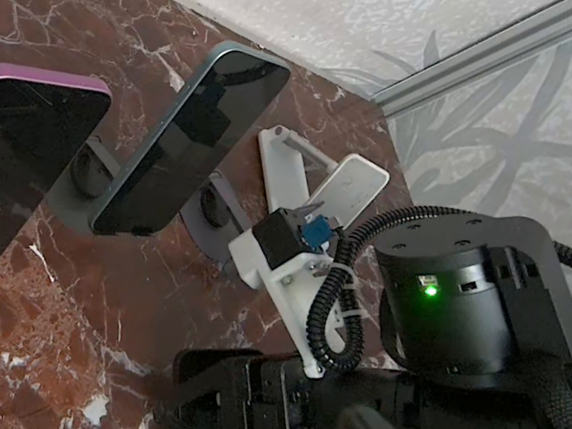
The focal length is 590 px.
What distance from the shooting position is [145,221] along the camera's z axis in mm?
401

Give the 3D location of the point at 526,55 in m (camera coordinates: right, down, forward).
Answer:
(0.292, -0.201, 0.900)

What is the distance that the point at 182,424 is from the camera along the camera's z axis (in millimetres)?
398

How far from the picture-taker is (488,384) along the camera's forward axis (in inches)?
12.61

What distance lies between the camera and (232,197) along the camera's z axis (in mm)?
533

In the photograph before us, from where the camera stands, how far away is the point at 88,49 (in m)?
0.468

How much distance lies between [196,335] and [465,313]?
220 mm

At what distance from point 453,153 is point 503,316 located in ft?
2.114

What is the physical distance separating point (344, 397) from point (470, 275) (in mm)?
100

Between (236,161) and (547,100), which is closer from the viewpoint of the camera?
(236,161)

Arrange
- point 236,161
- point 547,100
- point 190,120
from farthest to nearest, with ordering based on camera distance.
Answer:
1. point 547,100
2. point 236,161
3. point 190,120

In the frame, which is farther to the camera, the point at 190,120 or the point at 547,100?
the point at 547,100

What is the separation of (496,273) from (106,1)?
37.0 cm

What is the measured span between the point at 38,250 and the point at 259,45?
1.400ft

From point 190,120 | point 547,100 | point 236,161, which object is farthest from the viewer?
point 547,100

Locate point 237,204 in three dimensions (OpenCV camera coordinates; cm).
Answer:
(-4.3, -0.9, 53.5)

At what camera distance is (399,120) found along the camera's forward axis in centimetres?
97.5

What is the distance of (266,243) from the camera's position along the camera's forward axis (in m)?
0.395

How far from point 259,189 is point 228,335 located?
15.8 cm

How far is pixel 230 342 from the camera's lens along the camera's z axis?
50.5 centimetres

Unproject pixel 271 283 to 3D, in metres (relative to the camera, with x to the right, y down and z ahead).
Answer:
(-0.012, 0.038, 0.391)

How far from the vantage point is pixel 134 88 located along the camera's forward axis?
50.3 centimetres
